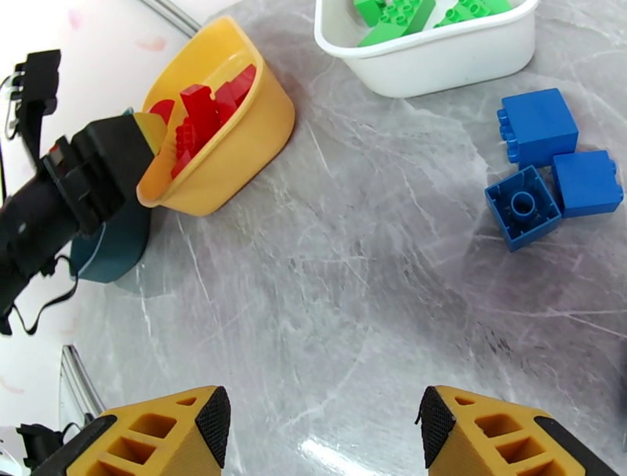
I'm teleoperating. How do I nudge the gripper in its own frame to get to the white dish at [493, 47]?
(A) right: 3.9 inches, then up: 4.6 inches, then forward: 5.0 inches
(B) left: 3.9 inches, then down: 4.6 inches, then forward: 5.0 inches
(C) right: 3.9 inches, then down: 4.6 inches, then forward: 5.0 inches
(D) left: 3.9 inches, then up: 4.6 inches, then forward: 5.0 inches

(A) right: 3.9 inches, then up: 4.6 inches, then forward: 5.0 inches

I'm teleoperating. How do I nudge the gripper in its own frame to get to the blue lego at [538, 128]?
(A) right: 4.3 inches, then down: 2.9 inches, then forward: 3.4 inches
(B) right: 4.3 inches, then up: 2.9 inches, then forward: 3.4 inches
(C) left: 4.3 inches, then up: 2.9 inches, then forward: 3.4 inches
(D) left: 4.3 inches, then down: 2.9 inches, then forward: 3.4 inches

(B) right: 4.3 inches, then up: 2.9 inches, then forward: 3.4 inches

